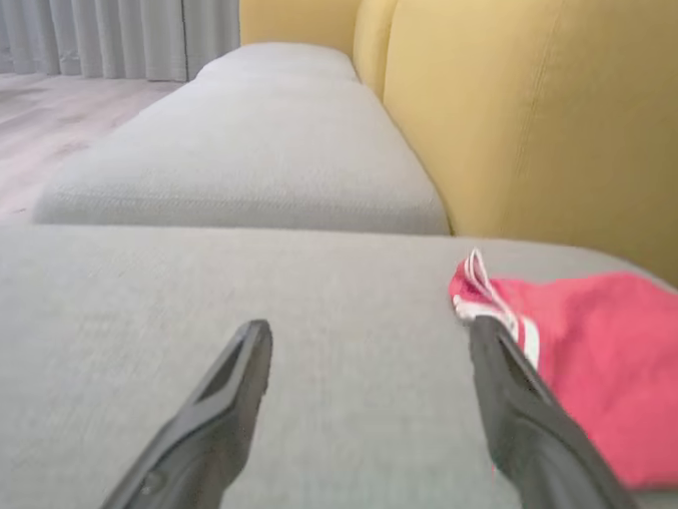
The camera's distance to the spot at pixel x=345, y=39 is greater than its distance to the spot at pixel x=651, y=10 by 88.4 inches.
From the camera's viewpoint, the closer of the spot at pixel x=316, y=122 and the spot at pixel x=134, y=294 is the spot at pixel x=134, y=294.
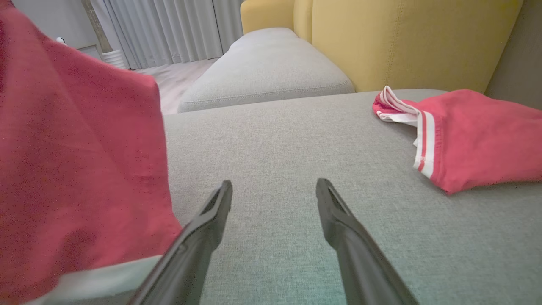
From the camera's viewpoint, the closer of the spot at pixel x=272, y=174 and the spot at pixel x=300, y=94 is the spot at pixel x=272, y=174.
